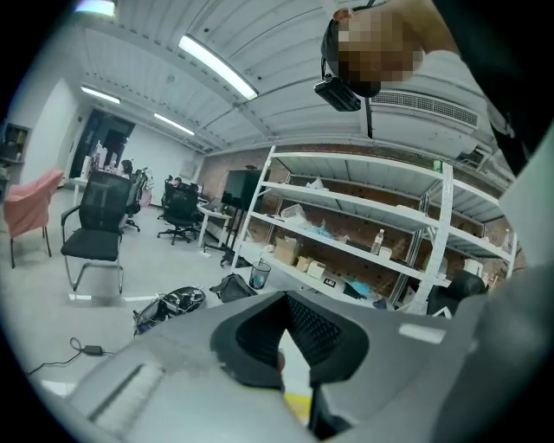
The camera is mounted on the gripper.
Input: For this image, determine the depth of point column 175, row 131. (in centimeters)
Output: 292.2 cm
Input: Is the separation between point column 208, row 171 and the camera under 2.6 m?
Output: no
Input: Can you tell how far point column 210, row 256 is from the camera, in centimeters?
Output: 205.8 cm
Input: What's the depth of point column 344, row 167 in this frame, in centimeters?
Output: 126.4 cm
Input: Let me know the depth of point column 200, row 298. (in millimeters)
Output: 1022 mm
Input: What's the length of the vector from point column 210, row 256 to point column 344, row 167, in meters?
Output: 2.357 m
